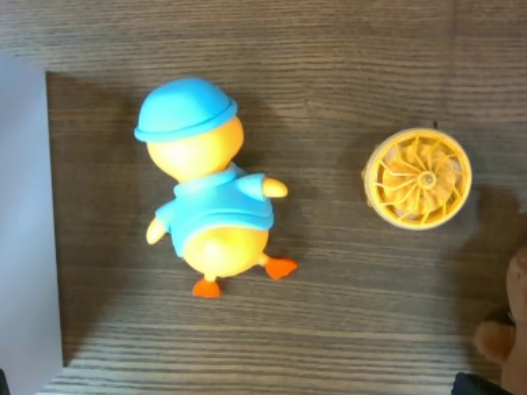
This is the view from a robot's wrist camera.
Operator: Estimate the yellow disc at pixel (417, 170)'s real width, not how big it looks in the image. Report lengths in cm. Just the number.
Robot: 5.2
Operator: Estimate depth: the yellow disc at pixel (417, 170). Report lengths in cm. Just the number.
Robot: 21.9
